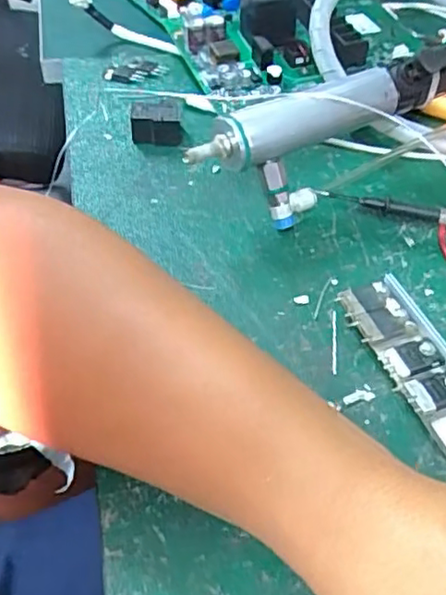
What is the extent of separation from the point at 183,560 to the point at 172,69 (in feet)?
1.229

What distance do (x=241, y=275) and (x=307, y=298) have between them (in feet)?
0.131

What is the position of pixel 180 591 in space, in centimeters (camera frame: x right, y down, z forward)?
(-1.4, 10.5, 23.8)

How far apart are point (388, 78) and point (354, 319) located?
16.2 cm

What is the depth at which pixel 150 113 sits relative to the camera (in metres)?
0.421

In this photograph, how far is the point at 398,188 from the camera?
404 millimetres

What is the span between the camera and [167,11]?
53.3 centimetres

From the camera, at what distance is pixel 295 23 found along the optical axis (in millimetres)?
492

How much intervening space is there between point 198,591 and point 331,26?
1.269 feet

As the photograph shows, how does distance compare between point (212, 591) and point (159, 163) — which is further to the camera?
point (159, 163)

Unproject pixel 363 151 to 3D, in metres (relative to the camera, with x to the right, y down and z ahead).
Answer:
(0.098, -0.103, 0.429)

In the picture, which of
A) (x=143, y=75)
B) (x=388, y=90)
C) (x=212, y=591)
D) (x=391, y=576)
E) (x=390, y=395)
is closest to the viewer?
(x=391, y=576)

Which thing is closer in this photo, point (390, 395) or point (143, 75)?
point (390, 395)

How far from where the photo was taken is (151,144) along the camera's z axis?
0.424 metres

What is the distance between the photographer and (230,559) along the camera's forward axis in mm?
246

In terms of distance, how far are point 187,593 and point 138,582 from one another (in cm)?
1.9

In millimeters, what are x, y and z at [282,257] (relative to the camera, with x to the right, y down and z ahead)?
(34, -23, 356)

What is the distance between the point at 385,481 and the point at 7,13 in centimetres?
132.7

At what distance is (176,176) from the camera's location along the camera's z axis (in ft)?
1.314

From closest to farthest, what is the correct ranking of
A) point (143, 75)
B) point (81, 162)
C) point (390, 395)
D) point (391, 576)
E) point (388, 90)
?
point (391, 576)
point (390, 395)
point (388, 90)
point (81, 162)
point (143, 75)

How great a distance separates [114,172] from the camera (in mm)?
404

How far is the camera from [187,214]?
0.379m

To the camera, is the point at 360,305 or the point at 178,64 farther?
the point at 178,64
